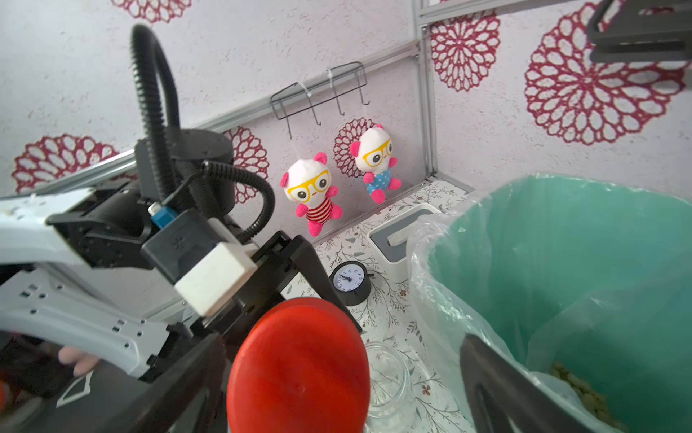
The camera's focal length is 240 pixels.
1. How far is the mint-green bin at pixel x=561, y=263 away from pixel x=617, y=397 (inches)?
6.0 inches
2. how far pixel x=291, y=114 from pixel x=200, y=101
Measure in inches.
7.8 inches
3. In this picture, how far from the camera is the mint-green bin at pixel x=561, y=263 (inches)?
11.7 inches
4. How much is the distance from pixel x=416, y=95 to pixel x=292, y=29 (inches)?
15.3 inches
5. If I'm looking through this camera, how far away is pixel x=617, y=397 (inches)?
11.1 inches
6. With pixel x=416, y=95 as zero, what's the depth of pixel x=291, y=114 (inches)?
-6.0 inches
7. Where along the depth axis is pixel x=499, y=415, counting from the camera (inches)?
3.1 inches
